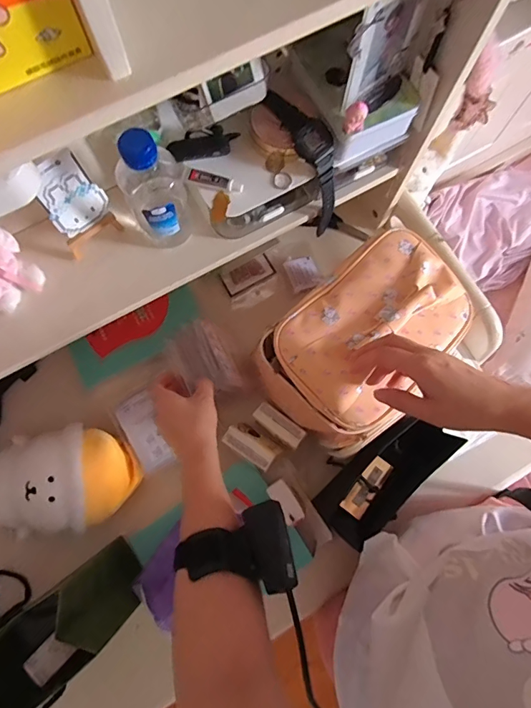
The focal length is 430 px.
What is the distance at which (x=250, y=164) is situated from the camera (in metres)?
0.466

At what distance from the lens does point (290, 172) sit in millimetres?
468

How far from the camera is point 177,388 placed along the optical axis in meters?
0.501

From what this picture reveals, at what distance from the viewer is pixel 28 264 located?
465 millimetres

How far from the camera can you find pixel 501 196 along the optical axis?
870mm

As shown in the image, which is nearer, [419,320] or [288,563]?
[288,563]

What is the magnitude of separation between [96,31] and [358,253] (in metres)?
0.332

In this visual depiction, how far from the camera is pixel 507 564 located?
299 millimetres

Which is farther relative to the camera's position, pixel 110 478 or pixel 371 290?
pixel 110 478

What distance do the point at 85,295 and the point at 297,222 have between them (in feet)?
0.856

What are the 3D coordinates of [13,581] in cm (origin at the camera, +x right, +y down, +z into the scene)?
(-32.6, 29.5, 55.3)

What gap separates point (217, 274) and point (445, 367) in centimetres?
39.0

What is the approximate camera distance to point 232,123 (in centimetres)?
45.4

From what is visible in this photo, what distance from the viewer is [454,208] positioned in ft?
2.793

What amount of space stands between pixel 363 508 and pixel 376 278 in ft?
0.887

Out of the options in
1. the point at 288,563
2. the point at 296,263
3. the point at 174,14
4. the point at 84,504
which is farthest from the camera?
the point at 296,263

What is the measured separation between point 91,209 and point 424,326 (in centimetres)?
38.4

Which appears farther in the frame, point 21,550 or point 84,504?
point 21,550

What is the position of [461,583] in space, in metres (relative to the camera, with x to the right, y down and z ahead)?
(0.138, 0.161, 0.300)

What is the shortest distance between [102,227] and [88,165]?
0.225 feet

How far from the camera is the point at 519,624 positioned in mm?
238

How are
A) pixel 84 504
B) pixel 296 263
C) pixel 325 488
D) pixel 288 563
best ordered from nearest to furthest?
pixel 288 563 → pixel 84 504 → pixel 325 488 → pixel 296 263

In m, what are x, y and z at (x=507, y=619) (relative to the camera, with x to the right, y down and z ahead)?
(0.139, 0.152, 0.244)
